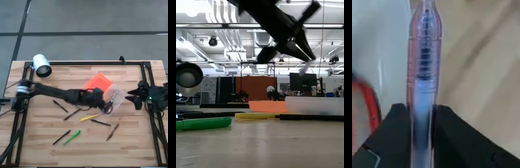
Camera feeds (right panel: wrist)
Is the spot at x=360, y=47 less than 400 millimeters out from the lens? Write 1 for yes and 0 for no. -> 1
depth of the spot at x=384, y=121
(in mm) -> Roughly 91 millimeters.
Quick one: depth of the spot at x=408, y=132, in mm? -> Roughly 85 millimeters.
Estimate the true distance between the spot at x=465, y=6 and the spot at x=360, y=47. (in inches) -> Roughly 4.8 inches.
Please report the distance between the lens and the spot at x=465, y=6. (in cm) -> Roughly 33.6 centimeters.
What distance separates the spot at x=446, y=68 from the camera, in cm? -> Roughly 29.7 centimeters.
